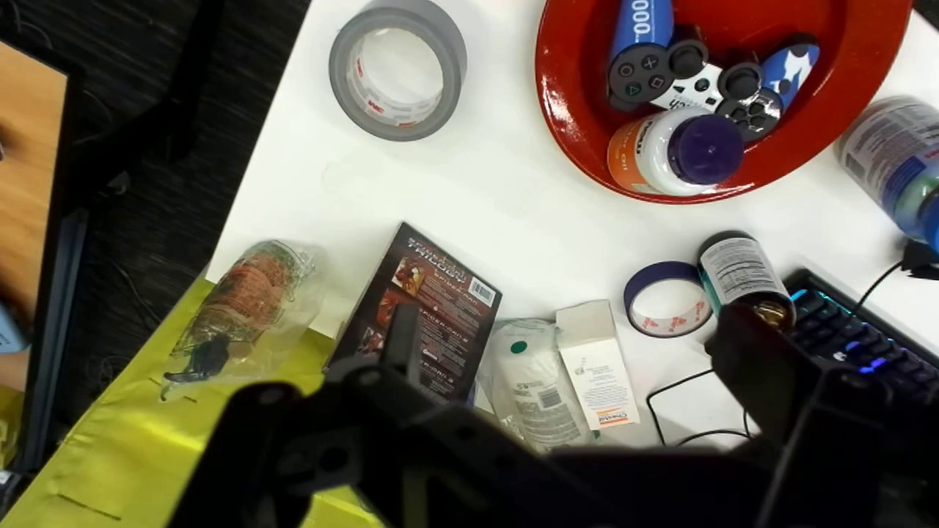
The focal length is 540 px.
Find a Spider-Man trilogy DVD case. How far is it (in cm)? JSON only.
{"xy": [432, 300], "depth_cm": 53.5}
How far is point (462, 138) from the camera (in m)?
0.490
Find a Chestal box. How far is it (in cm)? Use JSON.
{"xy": [595, 371], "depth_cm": 56.8}
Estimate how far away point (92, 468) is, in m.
0.458
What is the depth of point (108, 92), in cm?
130.3
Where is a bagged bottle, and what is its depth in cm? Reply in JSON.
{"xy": [249, 300], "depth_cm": 51.3}
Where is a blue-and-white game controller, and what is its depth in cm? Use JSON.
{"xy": [692, 87], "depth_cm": 39.5}
